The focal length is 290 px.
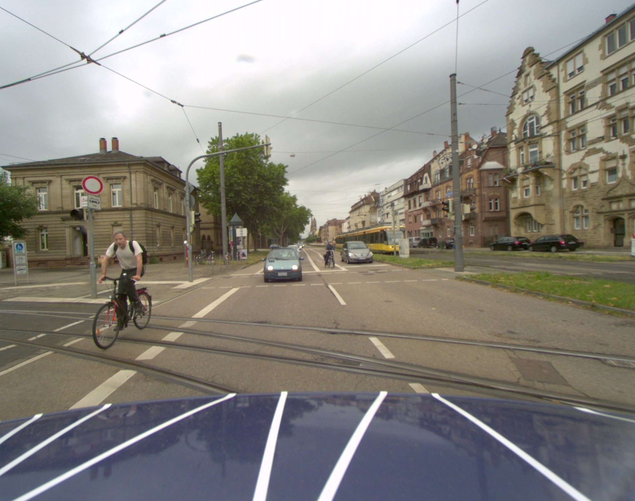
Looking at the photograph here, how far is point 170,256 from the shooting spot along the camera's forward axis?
30551mm

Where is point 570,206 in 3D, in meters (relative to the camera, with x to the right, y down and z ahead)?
(23.87, -4.19, 31.03)

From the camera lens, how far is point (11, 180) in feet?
80.4

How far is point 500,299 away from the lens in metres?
8.46

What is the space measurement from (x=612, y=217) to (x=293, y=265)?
30.0 m

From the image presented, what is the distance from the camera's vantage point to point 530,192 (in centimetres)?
3480

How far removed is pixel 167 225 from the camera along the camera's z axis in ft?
98.3

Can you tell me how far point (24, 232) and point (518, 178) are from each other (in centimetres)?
4883

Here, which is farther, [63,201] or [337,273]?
[63,201]

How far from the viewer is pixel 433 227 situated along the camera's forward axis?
5945cm

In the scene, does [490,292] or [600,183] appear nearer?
[490,292]

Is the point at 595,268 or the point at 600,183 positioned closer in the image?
the point at 595,268

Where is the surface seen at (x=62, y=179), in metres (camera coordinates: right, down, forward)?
(-24.14, -6.66, 25.07)

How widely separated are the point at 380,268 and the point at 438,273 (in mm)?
3832

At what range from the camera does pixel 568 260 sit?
59.5 feet

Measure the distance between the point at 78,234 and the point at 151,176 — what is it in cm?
903

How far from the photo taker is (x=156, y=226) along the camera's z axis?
27554mm

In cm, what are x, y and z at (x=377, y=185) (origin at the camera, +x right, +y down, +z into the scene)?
(534, -608, 2800)

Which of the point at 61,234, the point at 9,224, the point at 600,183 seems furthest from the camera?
the point at 600,183

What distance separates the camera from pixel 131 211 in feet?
83.5

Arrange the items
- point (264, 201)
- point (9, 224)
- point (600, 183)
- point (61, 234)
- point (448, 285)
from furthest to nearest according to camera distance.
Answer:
point (264, 201) → point (600, 183) → point (61, 234) → point (9, 224) → point (448, 285)

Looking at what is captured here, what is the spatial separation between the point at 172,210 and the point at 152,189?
5.23 m

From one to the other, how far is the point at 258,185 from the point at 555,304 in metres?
37.3
